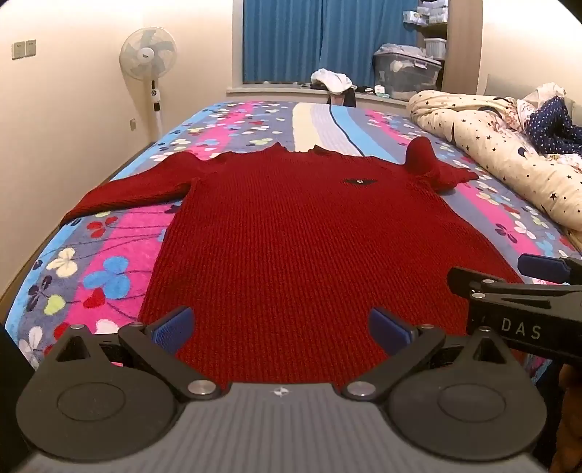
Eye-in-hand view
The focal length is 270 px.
The nearer to the camera, of the rumpled star-patterned quilt near (501, 152) and the red knitted sweater near (291, 225), is the red knitted sweater.
The distance from the flowered bedspread near (108, 255) to the red knitted sweater near (291, 225) is 10.5 inches.
The z-distance from the camera to the storage box near (403, 73) is 73.4 inches.
Pixel (122, 307) is at a depth of 10.3 inches.
The standing fan near (149, 61) and the rumpled star-patterned quilt near (501, 152) are 84.6 inches apart.
Between the flowered bedspread near (108, 255) and the standing fan near (149, 61), the greater distance from the camera belongs to the standing fan.
Out of pixel (92, 62) and pixel (274, 314), the one further from the camera is pixel (92, 62).
From where the picture was taken, pixel (398, 54) is about 69.8 inches away.
